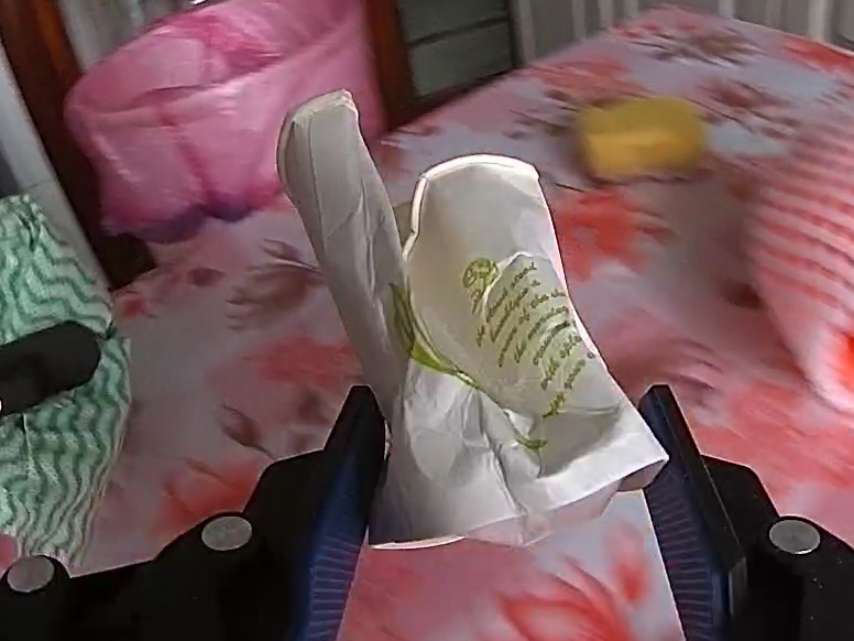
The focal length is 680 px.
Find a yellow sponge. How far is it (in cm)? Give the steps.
Location: (634, 136)
Edges: (579, 146), (704, 129)
Apparent size = sqrt((704 - 579)^2 + (146 - 129)^2) = 126 px
True size: about 6.8 cm
Depth = focal length * true size / apparent size = 680 * 6.8 / 126 = 36.7 cm
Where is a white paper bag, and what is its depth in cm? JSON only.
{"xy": [512, 428], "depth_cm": 10.0}
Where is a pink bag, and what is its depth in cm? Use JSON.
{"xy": [182, 116], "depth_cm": 37.2}
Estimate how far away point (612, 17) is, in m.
1.093
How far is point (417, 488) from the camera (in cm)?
10.0
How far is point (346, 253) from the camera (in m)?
0.115
